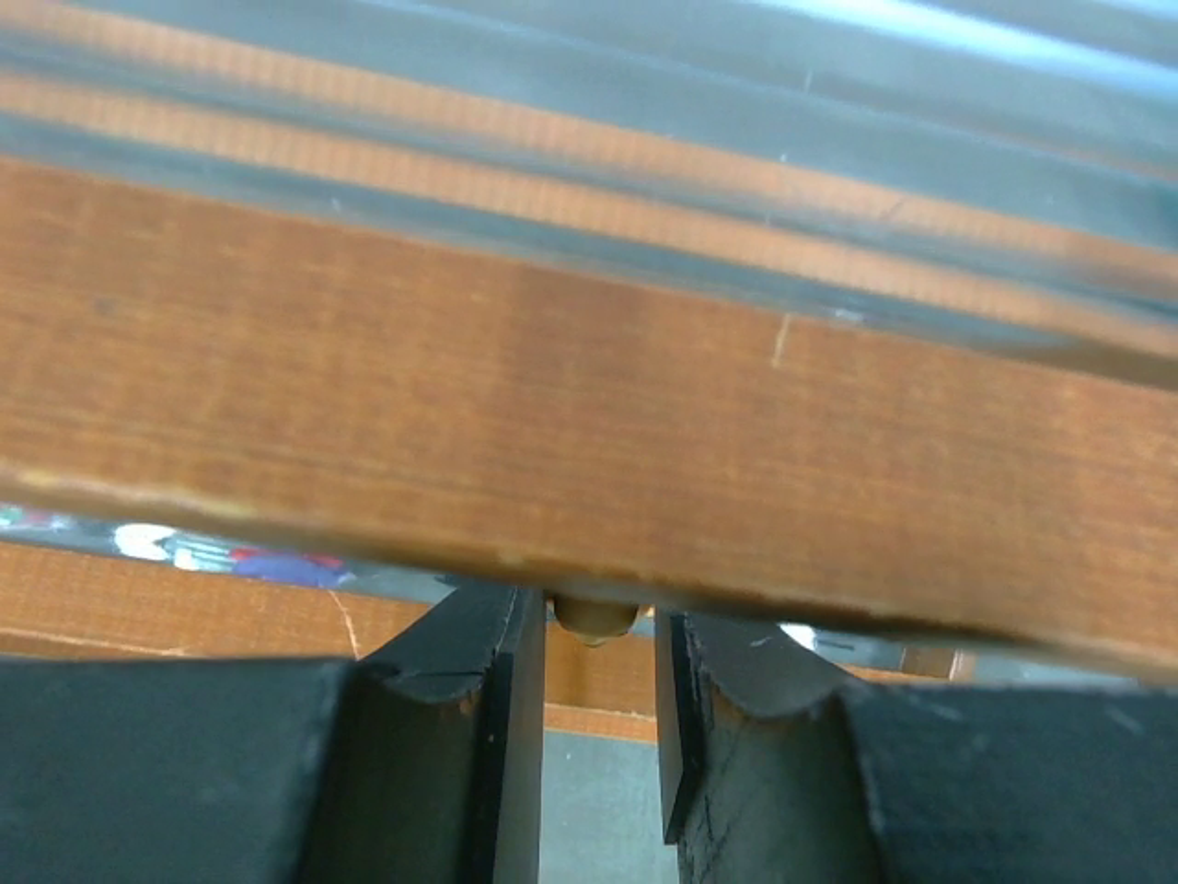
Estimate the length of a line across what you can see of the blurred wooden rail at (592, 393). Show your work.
Real span ≈ 2.0 cm
Edges: (561, 587), (611, 282)
Span in pixels = √((611 - 561)² + (587 - 282)²) = 309 px
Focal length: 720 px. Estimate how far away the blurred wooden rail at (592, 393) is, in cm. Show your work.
Distance = focal length × real span / span in pixels = 720 × 2.0 / 309 = 4.7 cm
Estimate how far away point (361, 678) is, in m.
0.04
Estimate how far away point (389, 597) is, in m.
0.17
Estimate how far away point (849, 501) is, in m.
0.05
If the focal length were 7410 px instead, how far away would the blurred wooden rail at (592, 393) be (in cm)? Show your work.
Distance = focal length × real span / span in pixels = 7410 × 2.0 / 309 = 48.0 cm
